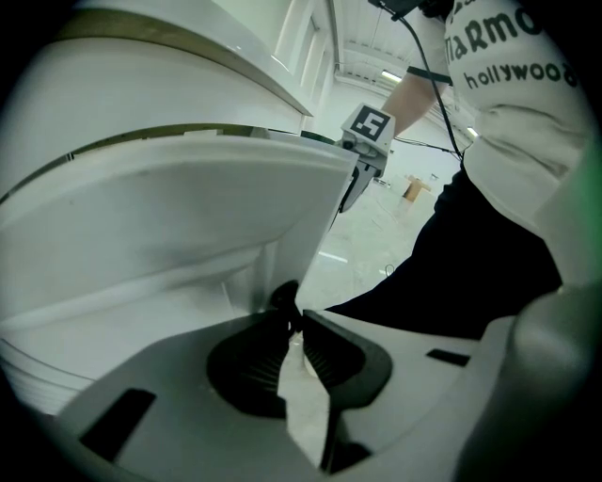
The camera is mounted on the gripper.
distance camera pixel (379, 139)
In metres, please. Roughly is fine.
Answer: 0.18 metres
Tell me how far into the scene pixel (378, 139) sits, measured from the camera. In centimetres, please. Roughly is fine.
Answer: 18 centimetres
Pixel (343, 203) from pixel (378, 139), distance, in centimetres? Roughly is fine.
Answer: 12 centimetres
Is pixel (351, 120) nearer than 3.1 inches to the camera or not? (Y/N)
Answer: N
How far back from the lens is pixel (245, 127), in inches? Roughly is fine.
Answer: 10 inches
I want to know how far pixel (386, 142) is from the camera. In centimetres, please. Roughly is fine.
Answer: 17 centimetres
